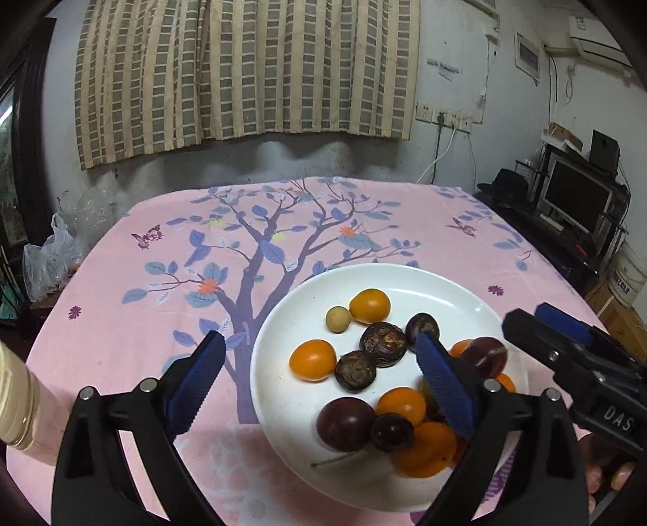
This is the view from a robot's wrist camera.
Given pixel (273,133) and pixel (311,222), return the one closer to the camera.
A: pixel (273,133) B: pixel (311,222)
B: pixel (311,222)
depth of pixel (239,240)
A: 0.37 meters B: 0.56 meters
A: 0.37 meters
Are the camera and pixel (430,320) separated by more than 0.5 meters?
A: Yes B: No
B: No
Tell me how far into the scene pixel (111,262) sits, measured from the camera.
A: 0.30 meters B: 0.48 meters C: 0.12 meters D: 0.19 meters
A: 0.30 meters
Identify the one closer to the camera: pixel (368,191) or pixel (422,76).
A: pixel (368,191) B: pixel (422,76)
A: pixel (368,191)
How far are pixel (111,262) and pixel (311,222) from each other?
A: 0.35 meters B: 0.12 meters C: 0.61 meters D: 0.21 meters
A: 0.35 meters
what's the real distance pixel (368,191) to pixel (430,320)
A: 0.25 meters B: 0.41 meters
B: 0.41 meters
